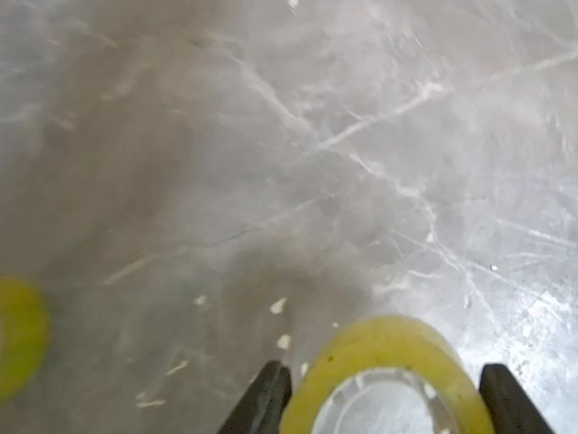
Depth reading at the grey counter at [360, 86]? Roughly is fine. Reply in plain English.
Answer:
18 centimeters.
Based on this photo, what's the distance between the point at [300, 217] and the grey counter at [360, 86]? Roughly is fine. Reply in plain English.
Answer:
Approximately 6 centimeters.
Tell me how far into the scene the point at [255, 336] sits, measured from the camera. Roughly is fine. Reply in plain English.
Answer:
Depth: 18 centimeters.
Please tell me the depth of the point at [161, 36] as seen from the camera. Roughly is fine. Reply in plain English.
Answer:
About 20 centimeters.
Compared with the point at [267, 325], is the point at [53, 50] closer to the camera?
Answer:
No
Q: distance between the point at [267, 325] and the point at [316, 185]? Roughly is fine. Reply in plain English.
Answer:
They're about 6 centimeters apart.
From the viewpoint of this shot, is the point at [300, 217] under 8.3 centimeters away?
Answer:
No
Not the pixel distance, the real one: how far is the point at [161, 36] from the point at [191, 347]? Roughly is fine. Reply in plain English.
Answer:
They're about 13 centimeters apart.
